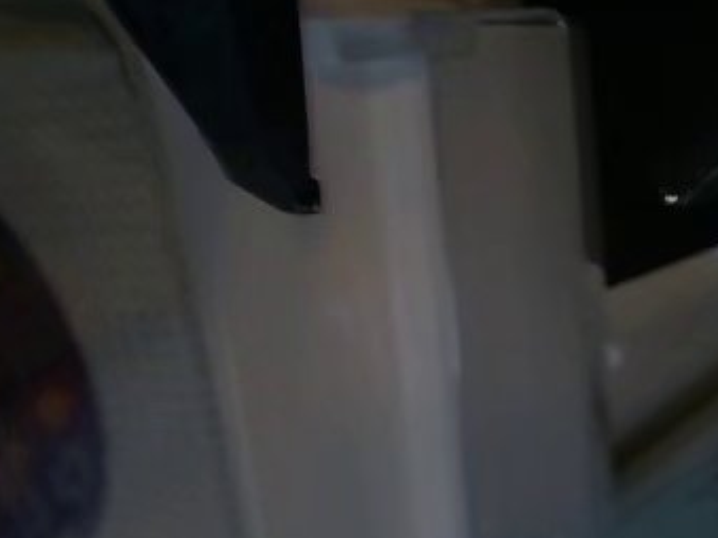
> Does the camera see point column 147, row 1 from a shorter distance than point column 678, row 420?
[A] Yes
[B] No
[A]
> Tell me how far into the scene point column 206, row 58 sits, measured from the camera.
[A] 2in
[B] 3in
[B]
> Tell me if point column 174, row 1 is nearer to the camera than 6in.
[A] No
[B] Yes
[B]
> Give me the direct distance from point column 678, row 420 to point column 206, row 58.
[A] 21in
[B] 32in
[B]
